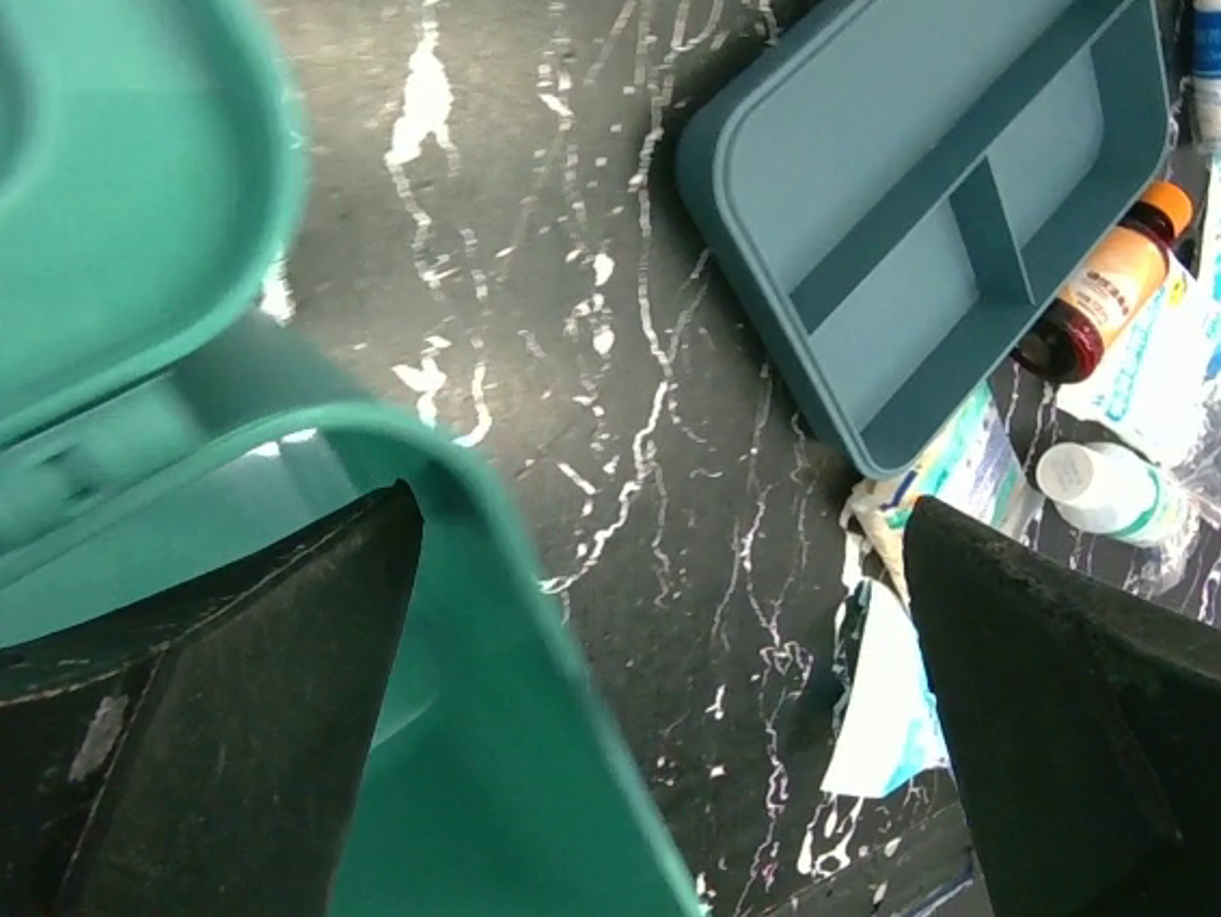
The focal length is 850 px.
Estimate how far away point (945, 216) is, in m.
0.332
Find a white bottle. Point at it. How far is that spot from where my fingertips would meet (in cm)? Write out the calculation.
Where the fingertips would meet: pixel (655, 513), depth ~ 14.9 cm
White bottle: pixel (1105, 490), depth ~ 39.7 cm
Forward = object depth - fingertip depth = 39.7 - 14.9 = 24.8 cm
Right of the fingertips ~ 21.0 cm
Down from the fingertips ~ 2.2 cm
Total distance = sqrt(forward**2 + right**2 + down**2) = sqrt(24.8**2 + 21.0**2 + 2.2**2) = 32.6 cm
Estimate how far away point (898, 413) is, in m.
0.332
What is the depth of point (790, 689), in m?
0.360
